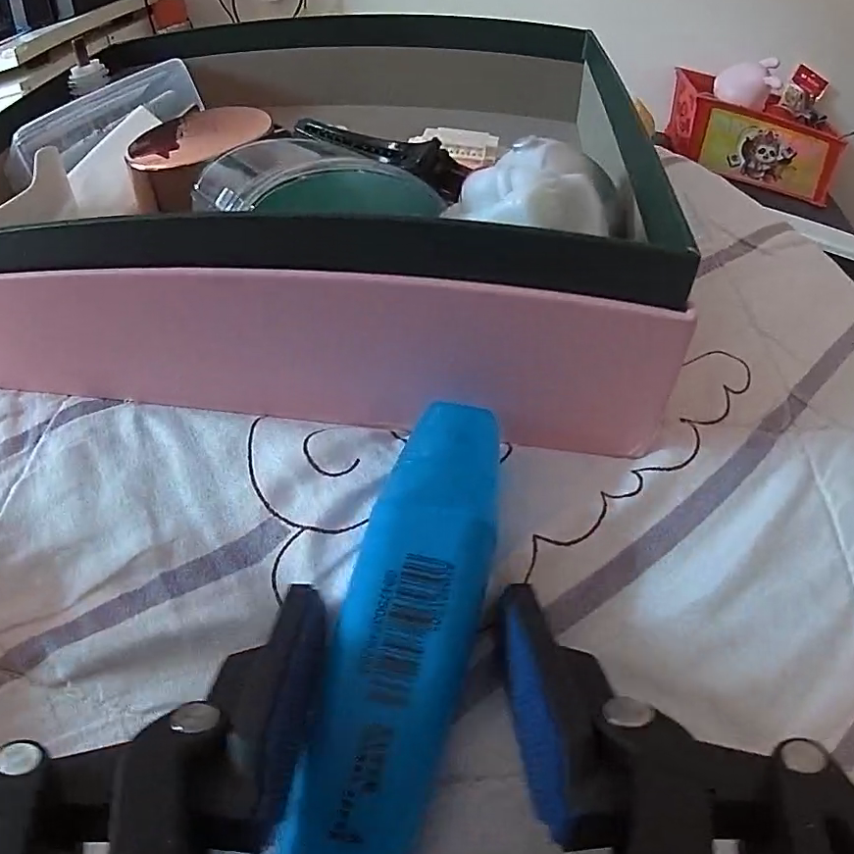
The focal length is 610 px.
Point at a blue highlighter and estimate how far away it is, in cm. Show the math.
Pixel: (403, 639)
Edges: (336, 627), (467, 665)
Size in the image = √((467 - 336)² + (665 - 627)²) = 136 px
Real size ≈ 2.4 cm
Depth = focal length · real size / size in the image = 610 · 2.4 / 136 = 10.8 cm
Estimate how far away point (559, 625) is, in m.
0.117
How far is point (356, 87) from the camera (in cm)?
28.7
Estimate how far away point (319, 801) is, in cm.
8.9
